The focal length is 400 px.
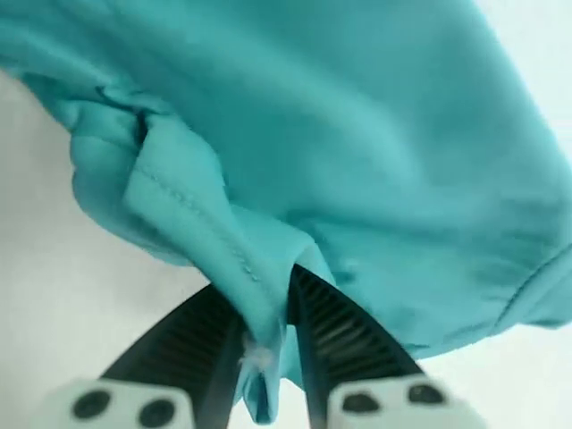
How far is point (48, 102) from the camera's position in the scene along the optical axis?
14.3 cm

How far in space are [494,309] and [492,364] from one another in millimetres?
45

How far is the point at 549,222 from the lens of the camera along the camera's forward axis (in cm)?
15.7

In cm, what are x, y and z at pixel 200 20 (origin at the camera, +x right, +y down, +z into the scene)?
(-3.1, -6.5, 13.4)

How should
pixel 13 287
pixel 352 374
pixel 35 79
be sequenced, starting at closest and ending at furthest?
1. pixel 352 374
2. pixel 35 79
3. pixel 13 287

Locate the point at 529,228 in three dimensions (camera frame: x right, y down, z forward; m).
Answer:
(0.092, 0.005, 0.158)

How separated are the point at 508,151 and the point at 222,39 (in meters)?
0.110

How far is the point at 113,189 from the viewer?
14.5 cm

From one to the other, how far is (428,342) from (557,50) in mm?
123

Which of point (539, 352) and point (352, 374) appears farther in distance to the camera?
point (539, 352)

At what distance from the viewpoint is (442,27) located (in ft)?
0.451

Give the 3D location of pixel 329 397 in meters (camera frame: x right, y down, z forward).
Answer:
(0.007, 0.035, 0.078)

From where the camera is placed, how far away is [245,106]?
0.470 feet

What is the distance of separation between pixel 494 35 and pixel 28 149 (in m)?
0.173

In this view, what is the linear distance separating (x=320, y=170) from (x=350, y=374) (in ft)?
0.268

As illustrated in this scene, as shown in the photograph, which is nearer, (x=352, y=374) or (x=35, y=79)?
(x=352, y=374)

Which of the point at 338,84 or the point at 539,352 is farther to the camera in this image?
the point at 539,352

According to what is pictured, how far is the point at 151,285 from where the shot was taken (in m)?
0.169

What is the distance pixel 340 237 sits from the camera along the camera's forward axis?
0.156 metres

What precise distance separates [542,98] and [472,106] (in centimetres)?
3.2

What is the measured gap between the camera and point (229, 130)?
0.148 metres

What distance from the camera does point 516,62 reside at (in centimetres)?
14.9

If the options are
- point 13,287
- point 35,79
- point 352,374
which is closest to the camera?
point 352,374
